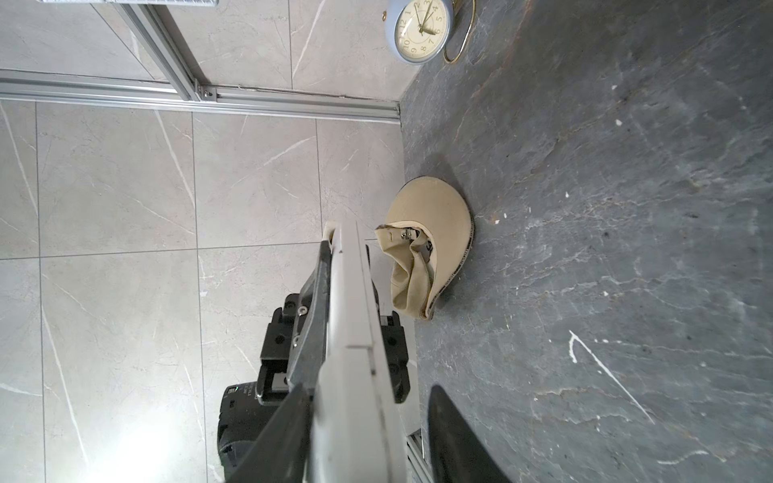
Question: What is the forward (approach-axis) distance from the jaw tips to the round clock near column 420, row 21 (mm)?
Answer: 360 mm

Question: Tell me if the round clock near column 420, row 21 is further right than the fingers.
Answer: Yes

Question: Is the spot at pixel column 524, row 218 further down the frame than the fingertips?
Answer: No

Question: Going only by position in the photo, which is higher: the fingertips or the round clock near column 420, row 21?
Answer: The round clock near column 420, row 21

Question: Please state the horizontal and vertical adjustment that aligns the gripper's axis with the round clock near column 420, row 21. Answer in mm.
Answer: Right 68 mm, up 168 mm

